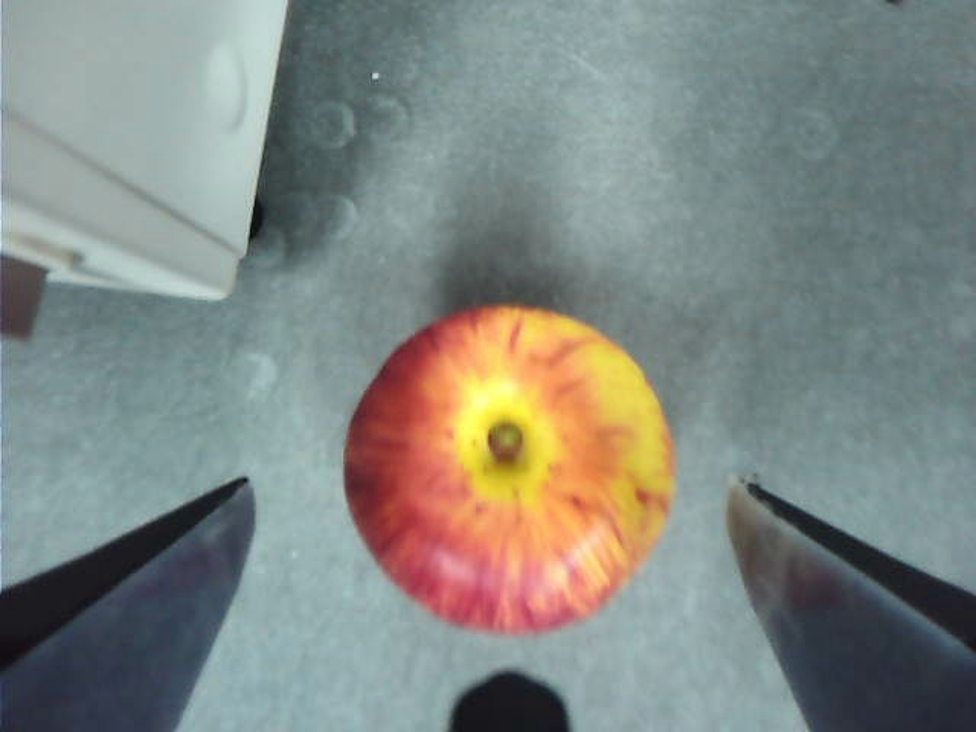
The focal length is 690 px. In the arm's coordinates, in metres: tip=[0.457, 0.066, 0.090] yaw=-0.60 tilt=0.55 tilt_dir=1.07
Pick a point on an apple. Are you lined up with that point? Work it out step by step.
Apple: pixel (508, 462)
Where the gripper would land: (501, 495)
Offset right in the image ≈ 0.001 m
Offset up in the image ≈ 0.007 m
Image right, in the arm's axes = (cos(yaw), sin(yaw)) = (cos(-0.60), sin(-0.60)) = (0.825, -0.565)
Image up, in the arm's axes = (-sin(yaw), cos(yaw)) = (0.565, 0.825)
Move = offset right × image right + offset up × image up = 0.001 × (0.825, -0.565) + 0.007 × (0.565, 0.825) = (0.005, 0.005) m
Goal = tip + move = (0.457, 0.066) + (0.005, 0.005) = (0.462, 0.071) m
Distance to move = √(0.005² + 0.005²) = 0.007 m
Lined up (within 0.02 m)? 0.007 < 0.02, so yes
